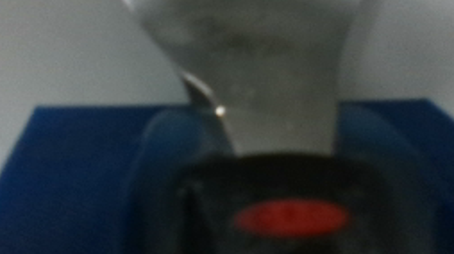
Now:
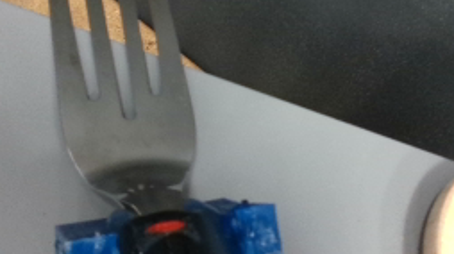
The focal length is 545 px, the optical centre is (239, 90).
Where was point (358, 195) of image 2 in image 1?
out of view
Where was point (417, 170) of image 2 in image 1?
out of view
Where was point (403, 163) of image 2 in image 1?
out of view
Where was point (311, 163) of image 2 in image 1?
out of view
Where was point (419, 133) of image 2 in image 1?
out of view
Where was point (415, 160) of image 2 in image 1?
out of view
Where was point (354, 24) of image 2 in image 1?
out of view
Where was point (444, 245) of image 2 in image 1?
out of view
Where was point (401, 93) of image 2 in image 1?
out of view
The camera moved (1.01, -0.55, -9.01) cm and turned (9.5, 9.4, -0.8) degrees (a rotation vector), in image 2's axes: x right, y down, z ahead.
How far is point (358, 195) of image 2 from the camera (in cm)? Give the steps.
In image 1: out of view, so can't triangulate
Depth by eye ≈ 19.4 cm
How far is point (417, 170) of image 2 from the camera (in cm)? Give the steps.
In image 1: out of view, so can't triangulate
Depth by eye ≈ 20.6 cm
